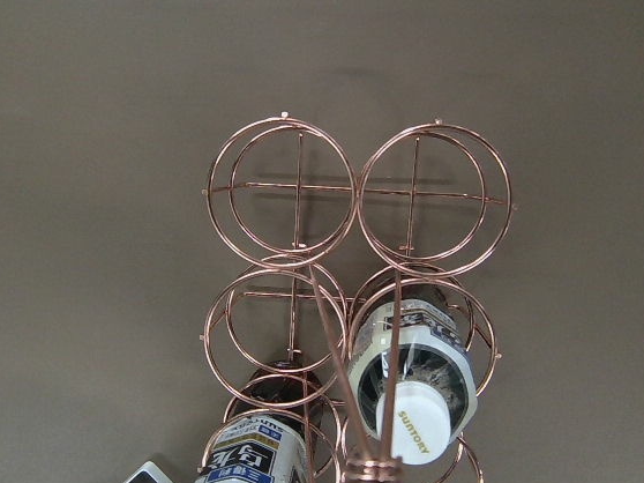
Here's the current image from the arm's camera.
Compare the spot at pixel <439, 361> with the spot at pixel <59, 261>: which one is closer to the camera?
spot at pixel <439, 361>
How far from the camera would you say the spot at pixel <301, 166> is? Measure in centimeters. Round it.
43
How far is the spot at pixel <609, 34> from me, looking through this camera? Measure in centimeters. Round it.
41
